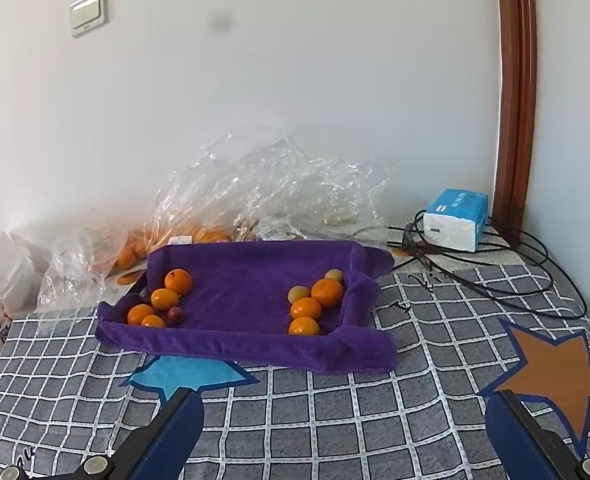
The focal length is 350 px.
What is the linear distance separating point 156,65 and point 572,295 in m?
0.83

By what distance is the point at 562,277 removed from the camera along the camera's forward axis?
0.46 metres

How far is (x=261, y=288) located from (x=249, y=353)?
13.6cm

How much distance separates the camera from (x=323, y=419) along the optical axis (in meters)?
0.29

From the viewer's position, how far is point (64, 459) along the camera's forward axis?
0.26 metres

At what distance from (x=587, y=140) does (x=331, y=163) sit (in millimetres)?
418

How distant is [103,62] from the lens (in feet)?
1.85

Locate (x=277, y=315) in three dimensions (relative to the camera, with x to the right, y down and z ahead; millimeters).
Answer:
(-22, 94, 433)

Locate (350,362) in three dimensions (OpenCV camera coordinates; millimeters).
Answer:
(56, 125, 338)

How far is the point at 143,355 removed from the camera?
403mm

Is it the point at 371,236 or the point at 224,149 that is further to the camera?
the point at 224,149

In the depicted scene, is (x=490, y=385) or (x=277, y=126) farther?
(x=277, y=126)

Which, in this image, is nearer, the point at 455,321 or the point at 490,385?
the point at 490,385

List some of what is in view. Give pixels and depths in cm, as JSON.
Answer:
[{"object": "purple towel-lined tray", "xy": [247, 287], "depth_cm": 49.8}, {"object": "blue-white tissue pack", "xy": [454, 219], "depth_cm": 50.9}]

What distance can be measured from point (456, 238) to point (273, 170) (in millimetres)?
334

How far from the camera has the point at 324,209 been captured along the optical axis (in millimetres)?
614

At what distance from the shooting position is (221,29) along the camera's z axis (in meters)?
0.55

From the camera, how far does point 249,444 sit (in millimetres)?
279
